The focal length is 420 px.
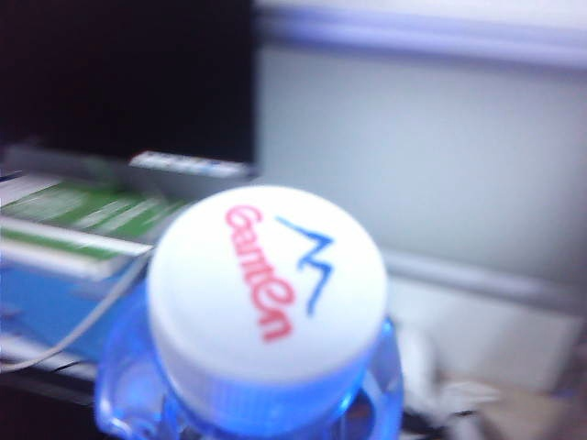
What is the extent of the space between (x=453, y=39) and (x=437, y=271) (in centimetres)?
27.1

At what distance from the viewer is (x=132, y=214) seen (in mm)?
529

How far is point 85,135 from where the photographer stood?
470 mm

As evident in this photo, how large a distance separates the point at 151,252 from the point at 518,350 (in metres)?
0.46

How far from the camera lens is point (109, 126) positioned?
1.500 ft

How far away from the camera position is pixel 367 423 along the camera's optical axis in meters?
0.07

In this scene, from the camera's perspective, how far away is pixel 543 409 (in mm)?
499

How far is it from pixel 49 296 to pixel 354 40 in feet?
1.36

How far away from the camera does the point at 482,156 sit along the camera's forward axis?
0.47m

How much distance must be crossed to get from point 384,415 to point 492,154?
44.5 centimetres

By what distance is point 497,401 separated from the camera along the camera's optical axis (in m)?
0.53

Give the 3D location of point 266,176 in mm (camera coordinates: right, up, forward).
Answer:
(-43, 56, 552)

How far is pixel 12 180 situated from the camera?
59.3cm

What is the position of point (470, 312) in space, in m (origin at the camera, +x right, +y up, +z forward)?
(0.217, -0.118, 0.531)

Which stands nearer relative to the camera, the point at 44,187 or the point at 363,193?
the point at 363,193

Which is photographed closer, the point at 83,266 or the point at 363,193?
the point at 83,266

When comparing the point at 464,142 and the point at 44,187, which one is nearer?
the point at 464,142

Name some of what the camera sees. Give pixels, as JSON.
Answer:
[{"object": "white cap", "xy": [267, 284]}]
